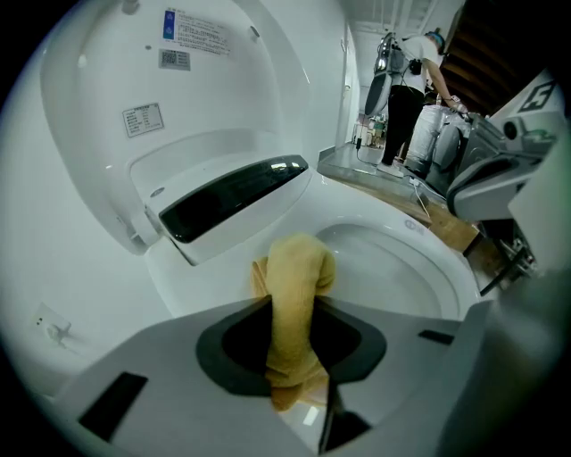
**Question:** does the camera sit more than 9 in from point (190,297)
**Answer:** no

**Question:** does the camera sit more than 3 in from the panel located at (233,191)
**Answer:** yes

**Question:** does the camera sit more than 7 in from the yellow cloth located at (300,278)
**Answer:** no

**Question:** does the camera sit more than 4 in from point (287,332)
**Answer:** no

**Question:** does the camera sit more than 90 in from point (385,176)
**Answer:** no

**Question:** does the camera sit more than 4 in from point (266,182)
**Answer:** yes

